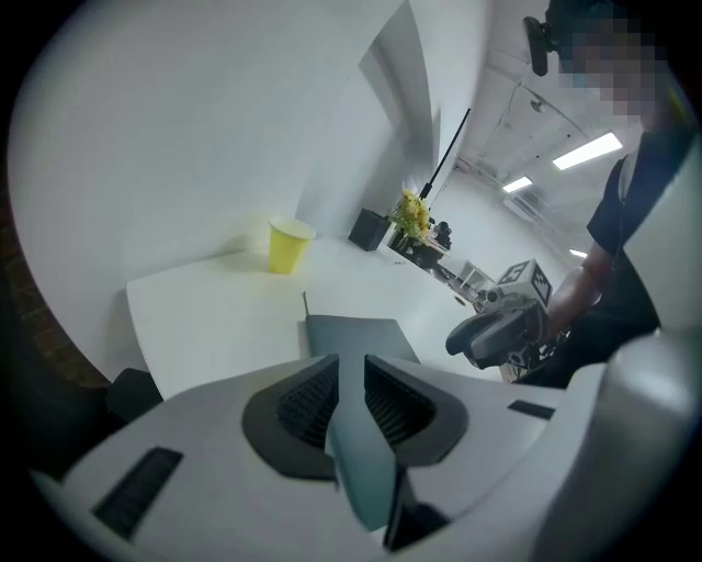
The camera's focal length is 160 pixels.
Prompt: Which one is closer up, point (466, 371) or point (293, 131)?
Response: point (293, 131)

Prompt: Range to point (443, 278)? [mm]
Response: 3894 millimeters

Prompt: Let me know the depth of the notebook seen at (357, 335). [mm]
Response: 211 millimeters

